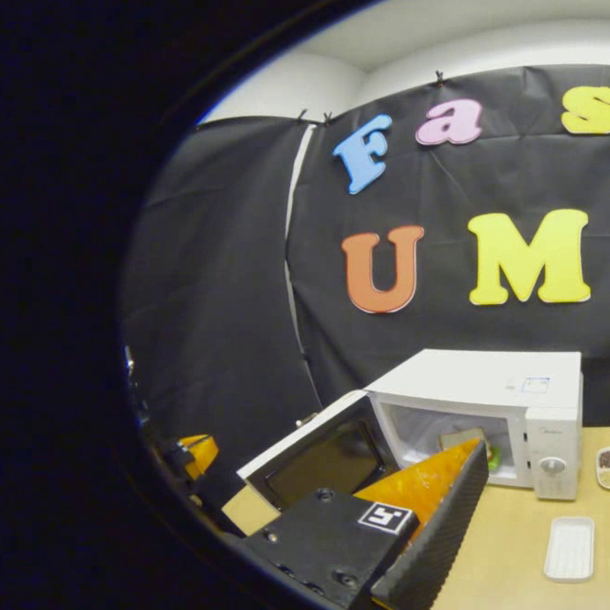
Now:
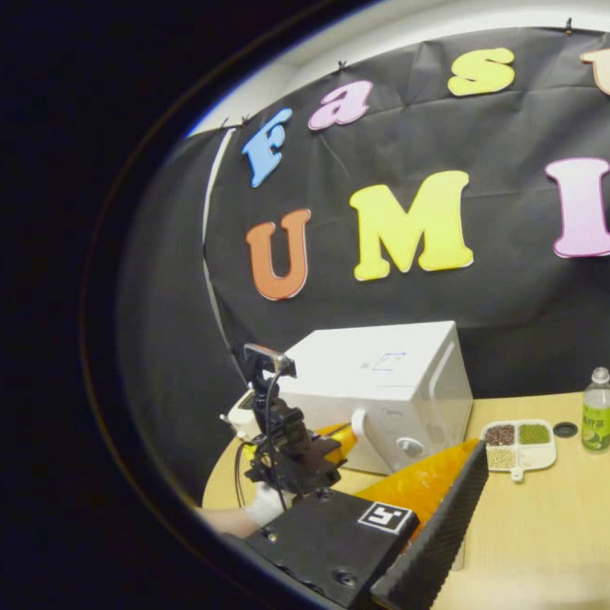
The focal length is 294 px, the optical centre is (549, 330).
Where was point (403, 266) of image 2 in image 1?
[522, 296]
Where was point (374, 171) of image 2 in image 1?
[494, 198]
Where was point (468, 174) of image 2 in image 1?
[587, 214]
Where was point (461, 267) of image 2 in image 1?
[579, 302]
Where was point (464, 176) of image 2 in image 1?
[584, 216]
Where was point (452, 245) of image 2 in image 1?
[571, 280]
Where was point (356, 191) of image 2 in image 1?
[475, 216]
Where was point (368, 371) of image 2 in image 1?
[514, 392]
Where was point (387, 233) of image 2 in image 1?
[507, 262]
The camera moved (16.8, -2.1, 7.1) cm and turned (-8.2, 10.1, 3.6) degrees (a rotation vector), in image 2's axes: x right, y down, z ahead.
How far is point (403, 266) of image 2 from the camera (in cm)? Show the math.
Match in image 1: (522, 296)
Lens distortion: too large to triangulate
Depth ≈ 72.7 cm
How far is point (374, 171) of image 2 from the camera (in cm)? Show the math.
Match in image 1: (494, 198)
Lens distortion: too large to triangulate
Depth ≈ 60.5 cm
